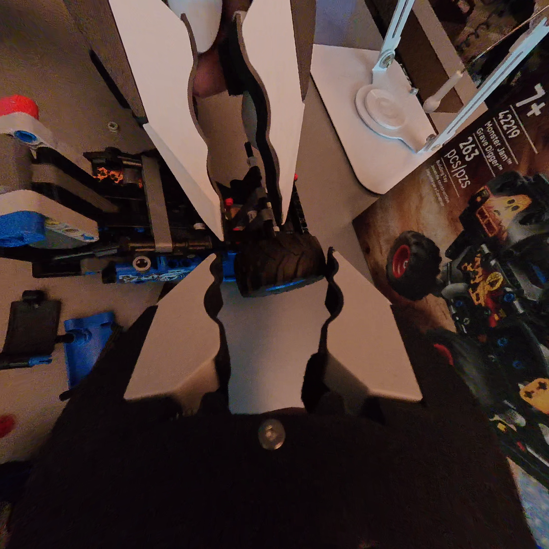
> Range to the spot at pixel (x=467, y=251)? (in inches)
5.9 in.
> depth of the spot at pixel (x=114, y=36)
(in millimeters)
83 mm.
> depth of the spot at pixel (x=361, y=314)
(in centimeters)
8.6 cm.
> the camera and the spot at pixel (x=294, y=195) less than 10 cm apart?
No.
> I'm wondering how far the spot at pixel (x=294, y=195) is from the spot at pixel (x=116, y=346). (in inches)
5.3 in.
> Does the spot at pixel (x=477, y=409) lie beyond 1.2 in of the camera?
Yes.
